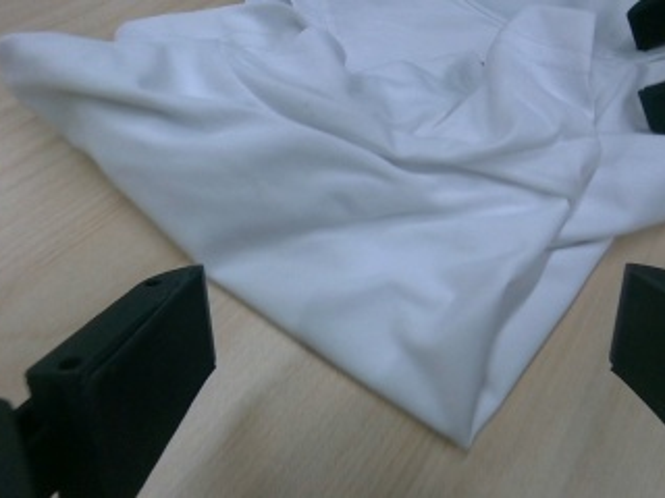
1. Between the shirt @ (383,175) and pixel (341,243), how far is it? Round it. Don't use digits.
One inch.
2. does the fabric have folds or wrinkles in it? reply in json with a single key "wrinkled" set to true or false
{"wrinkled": true}
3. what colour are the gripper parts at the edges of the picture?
black, maybe slightly greenish
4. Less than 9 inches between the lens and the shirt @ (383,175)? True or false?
True.
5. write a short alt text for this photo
crumpled fabric lying on a wooden surface
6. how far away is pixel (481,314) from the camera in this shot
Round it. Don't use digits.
Five inches.
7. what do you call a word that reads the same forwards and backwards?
a palindrome
